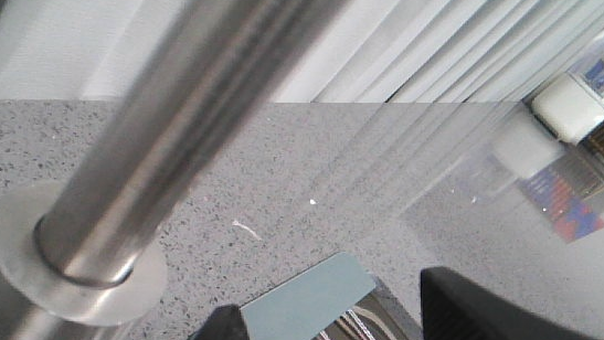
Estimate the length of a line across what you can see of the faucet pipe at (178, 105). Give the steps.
Physical size ≈ 2.2 cm
Opposite edges: (140, 75), (224, 142)
Size in pixels = √((224 - 140)² + (142 - 75)²) = 107 px
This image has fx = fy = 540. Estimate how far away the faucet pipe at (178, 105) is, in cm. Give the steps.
Depth = focal length × physical size / size in pixels = 540 × 2.2 / 107 = 11.1 cm
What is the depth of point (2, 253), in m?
0.123
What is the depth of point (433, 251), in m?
0.513
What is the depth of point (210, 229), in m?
0.316
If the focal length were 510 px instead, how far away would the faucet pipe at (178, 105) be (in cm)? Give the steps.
Depth = focal length × physical size / size in pixels = 510 × 2.2 / 107 = 10.5 cm
